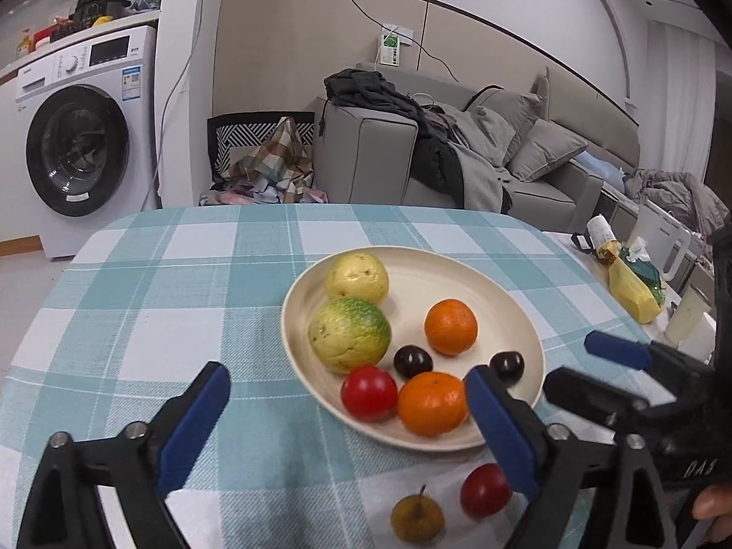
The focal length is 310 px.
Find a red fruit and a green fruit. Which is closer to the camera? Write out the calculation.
Red fruit: at (486, 491), depth ≈ 11.5 cm
Green fruit: at (348, 332), depth ≈ 16.9 cm
Compare the depths: 11.5 < 16.9
Closer to the camera: red fruit
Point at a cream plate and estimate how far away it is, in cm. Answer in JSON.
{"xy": [421, 277], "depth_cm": 28.6}
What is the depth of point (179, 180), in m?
0.94
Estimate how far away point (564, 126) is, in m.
1.62
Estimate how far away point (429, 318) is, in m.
0.21
